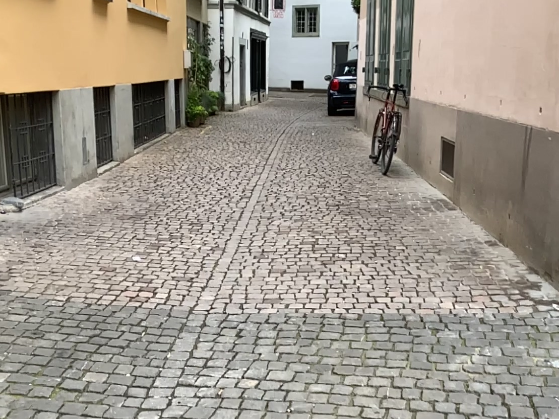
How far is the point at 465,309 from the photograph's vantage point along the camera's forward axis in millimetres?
4504

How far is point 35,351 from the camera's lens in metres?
3.82

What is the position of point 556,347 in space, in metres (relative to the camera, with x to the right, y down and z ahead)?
(1.34, 0.67, 3.89)

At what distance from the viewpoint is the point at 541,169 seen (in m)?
5.01

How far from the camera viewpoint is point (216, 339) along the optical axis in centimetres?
410

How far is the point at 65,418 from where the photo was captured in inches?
123

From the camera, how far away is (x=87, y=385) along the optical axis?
3.46 m

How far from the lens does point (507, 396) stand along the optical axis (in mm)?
3329

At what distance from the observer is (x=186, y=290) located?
4.94 metres

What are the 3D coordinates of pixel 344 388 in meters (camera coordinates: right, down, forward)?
(0.28, 0.78, 3.46)

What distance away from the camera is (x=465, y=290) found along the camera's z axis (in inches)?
190
